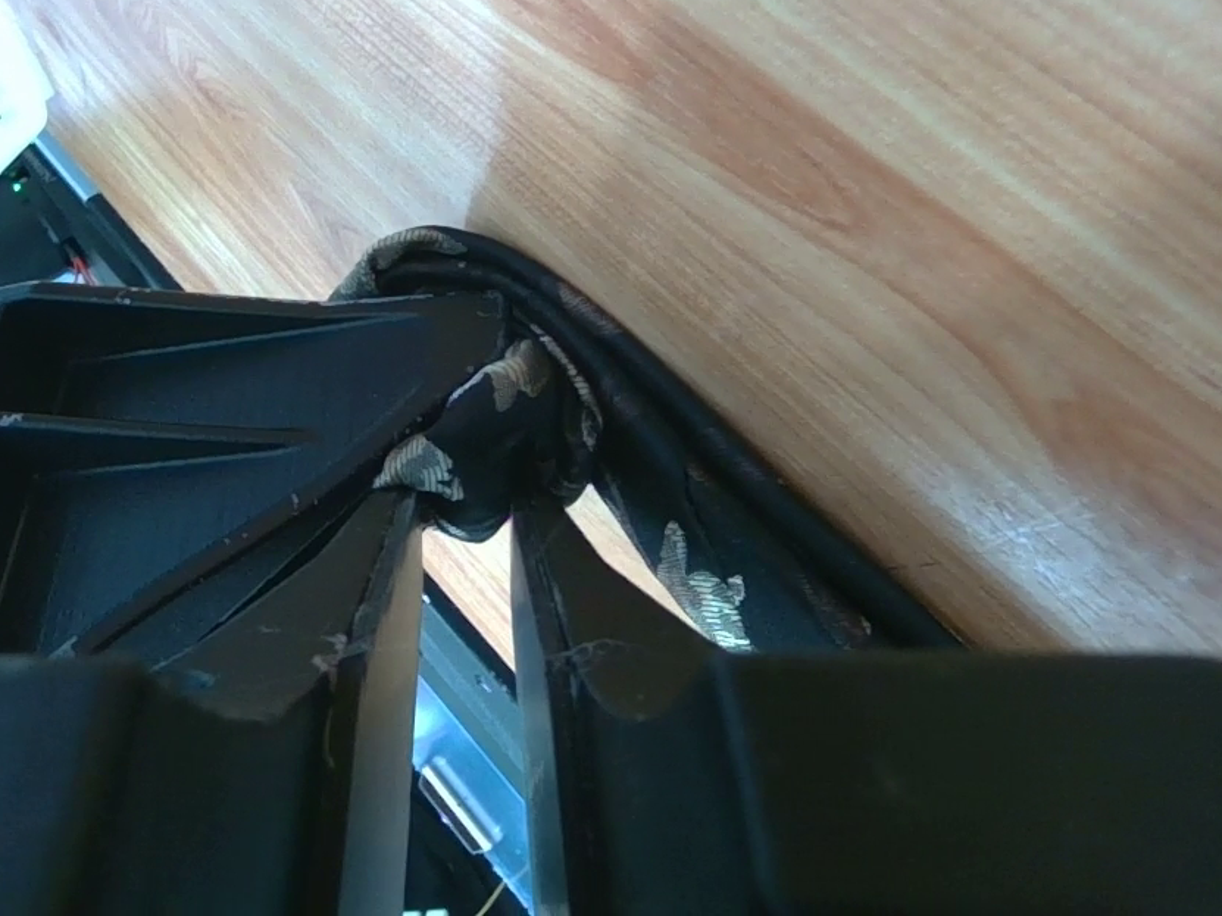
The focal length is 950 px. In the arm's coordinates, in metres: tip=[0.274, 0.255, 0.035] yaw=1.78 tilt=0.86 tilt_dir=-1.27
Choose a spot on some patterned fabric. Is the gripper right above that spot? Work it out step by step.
Patterned fabric: at (574, 413)
Spot straight below the gripper: (585, 402)
Offset right in the picture ≈ 0.004 m
Offset up in the picture ≈ 0.011 m
Picture right, in the arm's axes = (cos(yaw), sin(yaw)) = (cos(1.78), sin(1.78)) = (-0.208, 0.978)
Picture up, in the arm's axes = (-sin(yaw), cos(yaw)) = (-0.978, -0.208)
Move = offset right × picture right + offset up × picture up = 0.004 × (-0.208, 0.978) + 0.011 × (-0.978, -0.208) = (-0.012, 0.002) m
Target = tip + move = (0.274, 0.255) + (-0.012, 0.002) = (0.262, 0.257) m
Length of the move = √((-0.012)² + 0.002²) = 0.012 m
Lined up (within 0.02 m)? 0.012 < 0.02, so yes
